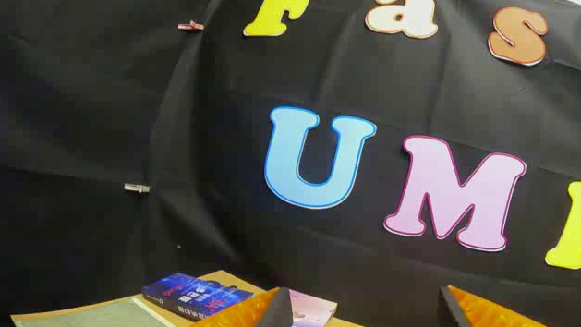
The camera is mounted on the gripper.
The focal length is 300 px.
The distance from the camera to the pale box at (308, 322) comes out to 58.4 centimetres.
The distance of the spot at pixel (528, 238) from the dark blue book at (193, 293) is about 92.4 centimetres.
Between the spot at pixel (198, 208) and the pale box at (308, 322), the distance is 71.6 centimetres.
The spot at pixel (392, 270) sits 77.7 centimetres from the camera.
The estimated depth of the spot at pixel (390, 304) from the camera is 76.4 centimetres.
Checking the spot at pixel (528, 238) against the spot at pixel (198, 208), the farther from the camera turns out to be the spot at pixel (198, 208).
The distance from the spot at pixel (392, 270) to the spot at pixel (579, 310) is 65.8 centimetres.
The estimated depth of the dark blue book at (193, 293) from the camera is 69.8 centimetres.
